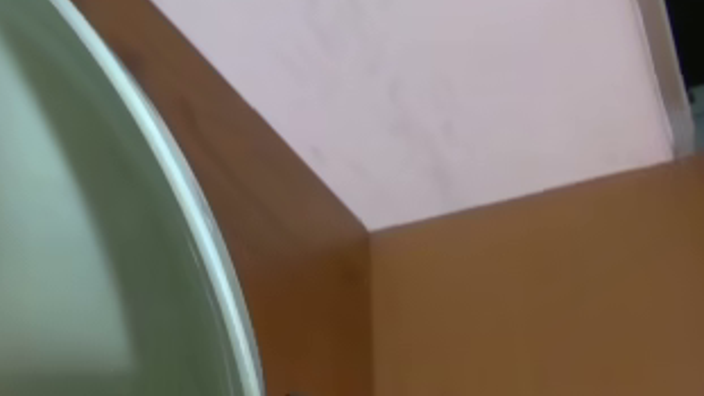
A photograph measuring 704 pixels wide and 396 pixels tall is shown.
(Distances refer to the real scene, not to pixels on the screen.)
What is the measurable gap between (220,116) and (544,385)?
412 millimetres

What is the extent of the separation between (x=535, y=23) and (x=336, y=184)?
11.49 inches

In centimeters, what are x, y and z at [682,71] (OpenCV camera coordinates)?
(34.0, -13.3, 81.8)

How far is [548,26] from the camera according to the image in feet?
2.200

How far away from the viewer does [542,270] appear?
81.9 cm

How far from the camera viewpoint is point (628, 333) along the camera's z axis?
751mm

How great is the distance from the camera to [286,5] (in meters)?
0.636

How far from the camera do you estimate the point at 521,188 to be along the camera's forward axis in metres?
0.869

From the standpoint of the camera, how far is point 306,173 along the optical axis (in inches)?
32.30

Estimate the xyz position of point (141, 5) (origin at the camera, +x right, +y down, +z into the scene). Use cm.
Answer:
(-17.9, -16.3, 60.2)

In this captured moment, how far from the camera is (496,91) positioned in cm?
73.5

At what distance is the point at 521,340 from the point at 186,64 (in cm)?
44.1

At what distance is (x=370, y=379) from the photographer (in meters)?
0.824

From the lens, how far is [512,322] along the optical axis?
0.803m

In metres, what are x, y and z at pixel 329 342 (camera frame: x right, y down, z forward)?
(-0.026, 0.148, 0.760)
